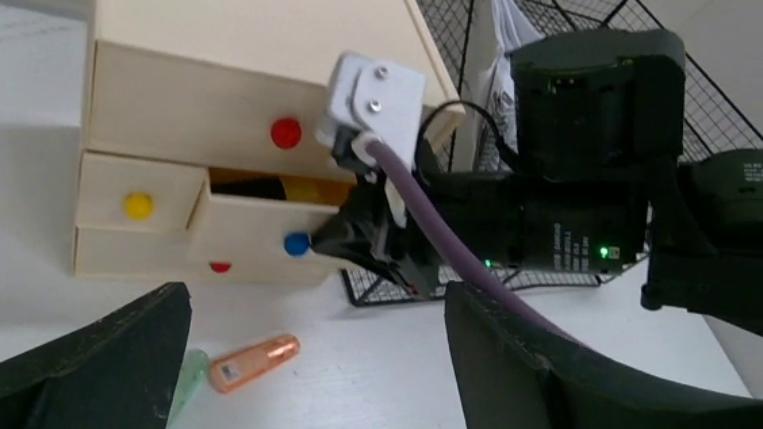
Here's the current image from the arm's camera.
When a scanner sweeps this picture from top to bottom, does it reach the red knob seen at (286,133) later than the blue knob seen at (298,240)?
No
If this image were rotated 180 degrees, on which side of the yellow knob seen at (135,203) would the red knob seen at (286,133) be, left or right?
Left
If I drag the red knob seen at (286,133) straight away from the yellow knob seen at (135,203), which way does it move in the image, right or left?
Right
